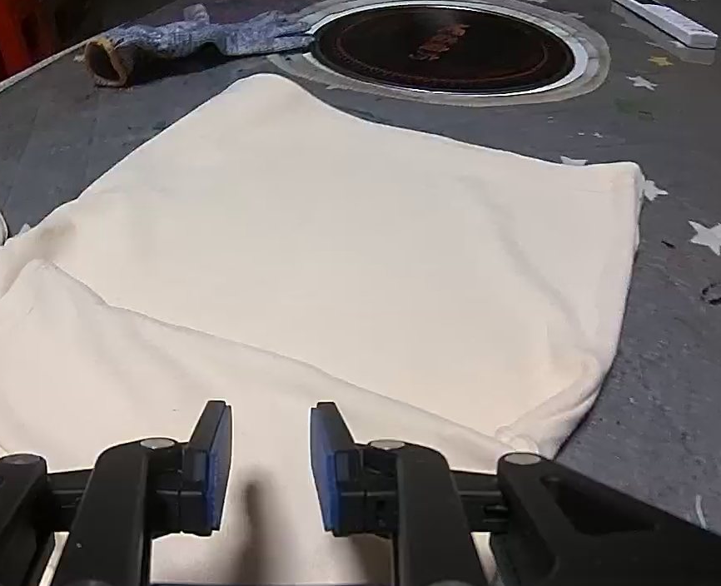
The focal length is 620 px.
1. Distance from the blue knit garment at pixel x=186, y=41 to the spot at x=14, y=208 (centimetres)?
20.7
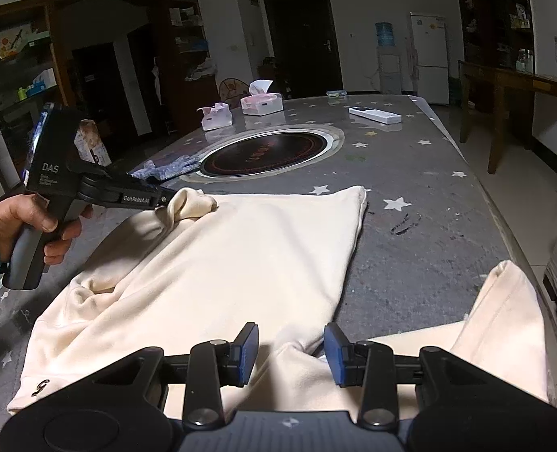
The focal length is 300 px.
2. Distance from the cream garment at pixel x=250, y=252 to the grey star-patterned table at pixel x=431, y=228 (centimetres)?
16.9
